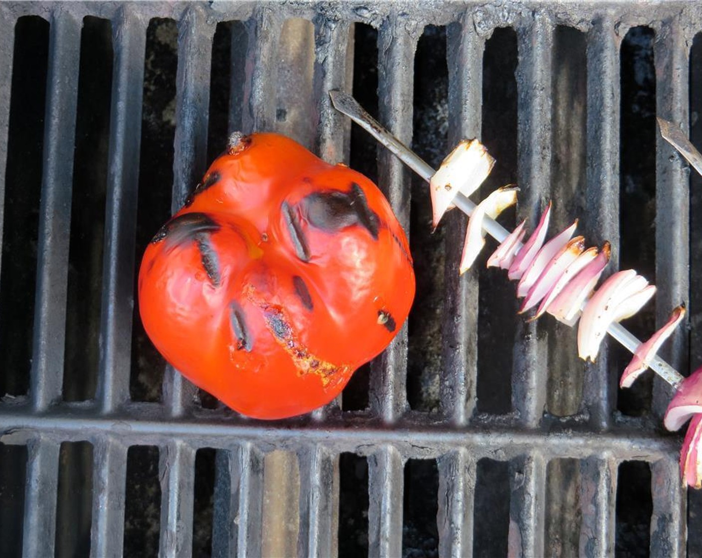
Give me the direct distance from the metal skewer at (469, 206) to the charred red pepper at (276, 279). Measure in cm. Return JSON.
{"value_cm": 7}
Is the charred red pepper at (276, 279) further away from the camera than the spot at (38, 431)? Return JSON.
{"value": false}
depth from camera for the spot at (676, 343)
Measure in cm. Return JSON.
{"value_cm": 36}
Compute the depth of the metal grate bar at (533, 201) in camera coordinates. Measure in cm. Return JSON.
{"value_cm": 36}
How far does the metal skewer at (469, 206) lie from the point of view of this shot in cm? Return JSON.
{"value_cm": 35}
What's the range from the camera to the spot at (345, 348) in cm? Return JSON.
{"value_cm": 32}
